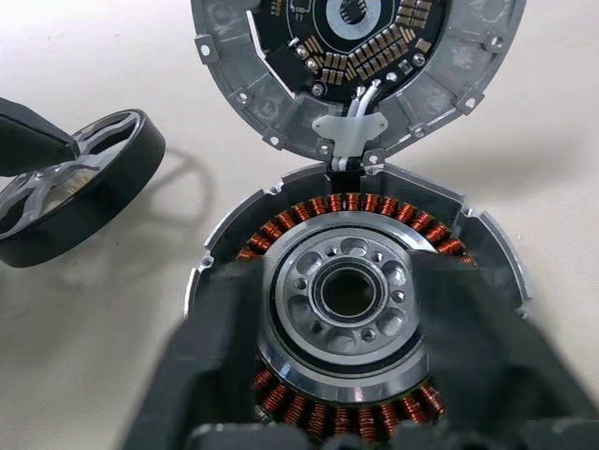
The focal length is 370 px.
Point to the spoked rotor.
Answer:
(70, 187)

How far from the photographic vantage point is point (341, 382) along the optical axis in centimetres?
9.2

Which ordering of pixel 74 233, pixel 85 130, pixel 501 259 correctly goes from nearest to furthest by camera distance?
1. pixel 501 259
2. pixel 74 233
3. pixel 85 130

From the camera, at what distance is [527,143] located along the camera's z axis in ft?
0.532

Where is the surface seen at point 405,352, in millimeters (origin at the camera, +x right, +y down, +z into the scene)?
(28, 32, 92)

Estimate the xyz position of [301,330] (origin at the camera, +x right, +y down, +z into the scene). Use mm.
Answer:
(2, 28, 99)

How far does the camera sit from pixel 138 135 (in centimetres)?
14.8

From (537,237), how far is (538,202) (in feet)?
0.057

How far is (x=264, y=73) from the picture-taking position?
0.370 ft

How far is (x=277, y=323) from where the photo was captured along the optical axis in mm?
100

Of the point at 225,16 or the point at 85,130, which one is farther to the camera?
the point at 85,130

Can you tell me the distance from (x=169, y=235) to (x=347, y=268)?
0.318ft

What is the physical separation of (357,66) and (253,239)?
0.061m

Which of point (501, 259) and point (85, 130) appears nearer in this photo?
point (501, 259)

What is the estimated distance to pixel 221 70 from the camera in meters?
0.110

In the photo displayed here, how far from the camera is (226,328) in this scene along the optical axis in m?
0.066

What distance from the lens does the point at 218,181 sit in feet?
0.605

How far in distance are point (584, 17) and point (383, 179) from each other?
20.7 cm
